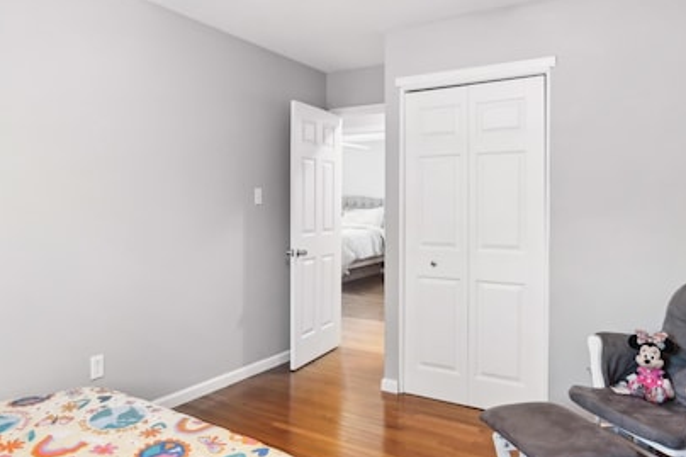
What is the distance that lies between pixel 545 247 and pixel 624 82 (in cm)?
103

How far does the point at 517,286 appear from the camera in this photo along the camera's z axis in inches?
122

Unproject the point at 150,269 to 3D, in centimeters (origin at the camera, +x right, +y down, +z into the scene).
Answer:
(-120, 25, 296)

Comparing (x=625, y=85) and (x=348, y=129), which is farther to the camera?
(x=348, y=129)

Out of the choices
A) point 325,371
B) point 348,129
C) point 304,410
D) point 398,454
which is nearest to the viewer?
point 398,454

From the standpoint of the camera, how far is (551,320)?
300 cm

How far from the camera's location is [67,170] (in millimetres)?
2495

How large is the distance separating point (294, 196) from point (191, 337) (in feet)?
4.30

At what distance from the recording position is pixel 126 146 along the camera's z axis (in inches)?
110

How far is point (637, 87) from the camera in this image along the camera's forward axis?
272 centimetres

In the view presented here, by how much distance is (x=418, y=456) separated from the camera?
8.63ft

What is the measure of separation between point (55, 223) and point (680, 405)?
3.14 m

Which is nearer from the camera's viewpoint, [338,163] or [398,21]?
[398,21]

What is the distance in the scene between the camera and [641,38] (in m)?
2.70

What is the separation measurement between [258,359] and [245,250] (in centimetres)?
89

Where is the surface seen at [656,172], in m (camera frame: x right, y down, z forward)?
(1.70, -0.31, 2.70)

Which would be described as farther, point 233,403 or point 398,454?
point 233,403

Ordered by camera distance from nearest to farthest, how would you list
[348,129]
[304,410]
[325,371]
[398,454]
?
1. [398,454]
2. [304,410]
3. [325,371]
4. [348,129]

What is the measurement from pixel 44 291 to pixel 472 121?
2.67 m

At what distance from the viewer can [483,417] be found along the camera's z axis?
2292 mm

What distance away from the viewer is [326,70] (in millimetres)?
4498

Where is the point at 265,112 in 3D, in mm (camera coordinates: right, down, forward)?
(-629, -935, 3834)

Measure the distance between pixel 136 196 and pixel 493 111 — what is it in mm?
2282
